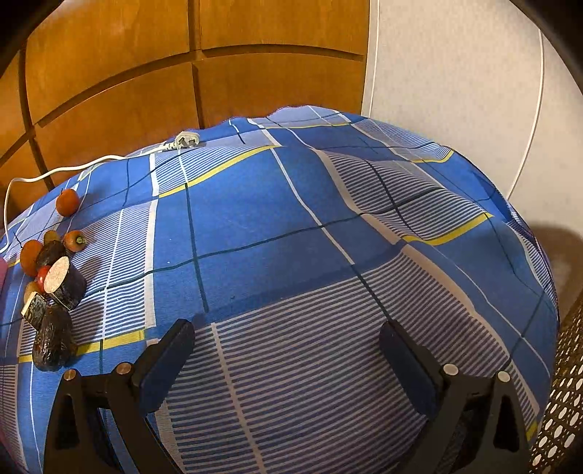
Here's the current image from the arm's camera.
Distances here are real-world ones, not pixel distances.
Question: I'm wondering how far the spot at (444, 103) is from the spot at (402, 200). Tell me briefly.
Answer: Looks like 12.9 inches.

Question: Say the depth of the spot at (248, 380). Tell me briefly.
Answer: It's roughly 3.7 inches from the lens.

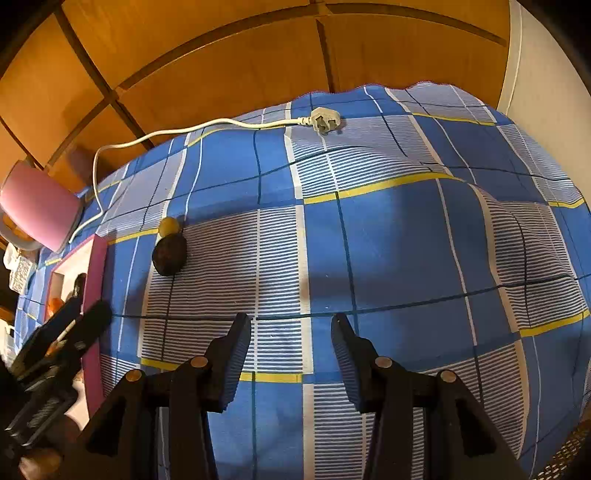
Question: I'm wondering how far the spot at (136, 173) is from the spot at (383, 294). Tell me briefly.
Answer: Looks like 17.3 inches.

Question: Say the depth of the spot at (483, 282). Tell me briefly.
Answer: It's roughly 5.5 inches from the lens.

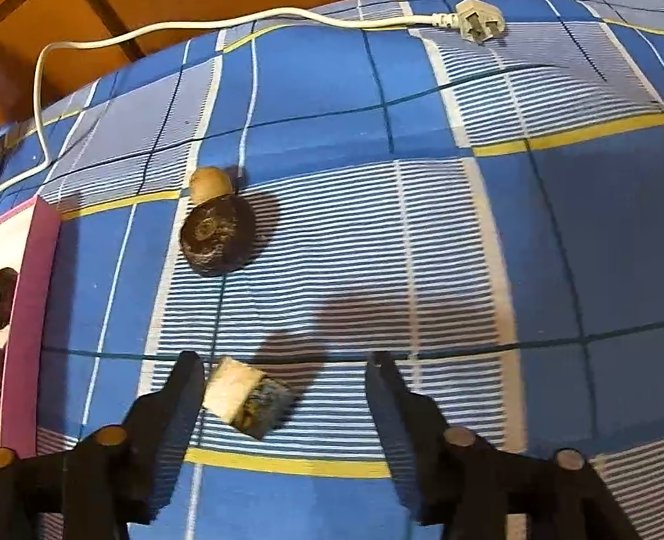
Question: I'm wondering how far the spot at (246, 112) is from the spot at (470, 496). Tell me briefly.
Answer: Looks like 10.4 inches.

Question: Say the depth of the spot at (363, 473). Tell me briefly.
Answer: It's roughly 5.6 inches from the lens.

